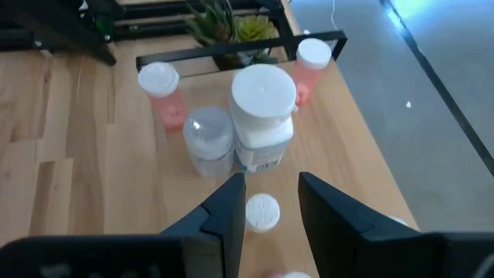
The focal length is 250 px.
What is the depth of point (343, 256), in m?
0.07
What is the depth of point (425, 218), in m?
1.22
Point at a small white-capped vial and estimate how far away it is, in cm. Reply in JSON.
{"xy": [262, 212], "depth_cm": 12.9}
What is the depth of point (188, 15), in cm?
48.3
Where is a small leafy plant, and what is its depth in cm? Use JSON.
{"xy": [225, 27], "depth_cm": 35.2}
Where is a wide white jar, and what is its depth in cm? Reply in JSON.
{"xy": [262, 116], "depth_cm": 14.0}
